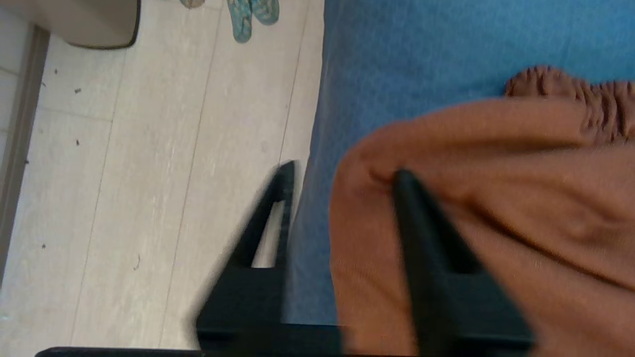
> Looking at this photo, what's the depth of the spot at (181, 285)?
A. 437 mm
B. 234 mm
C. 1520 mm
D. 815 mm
D
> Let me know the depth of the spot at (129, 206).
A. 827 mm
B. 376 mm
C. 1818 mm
A
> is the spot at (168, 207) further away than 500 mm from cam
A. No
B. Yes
B
